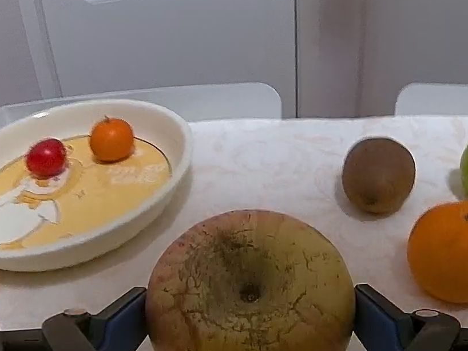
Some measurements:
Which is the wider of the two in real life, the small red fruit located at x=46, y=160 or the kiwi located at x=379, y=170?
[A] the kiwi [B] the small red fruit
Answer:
[A] the kiwi
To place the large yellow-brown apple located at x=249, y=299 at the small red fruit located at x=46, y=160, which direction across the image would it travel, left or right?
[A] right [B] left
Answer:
[B] left
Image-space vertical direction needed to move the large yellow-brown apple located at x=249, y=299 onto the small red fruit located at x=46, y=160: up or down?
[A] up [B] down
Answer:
[A] up
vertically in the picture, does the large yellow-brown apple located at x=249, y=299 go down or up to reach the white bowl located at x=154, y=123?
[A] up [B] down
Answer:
[A] up
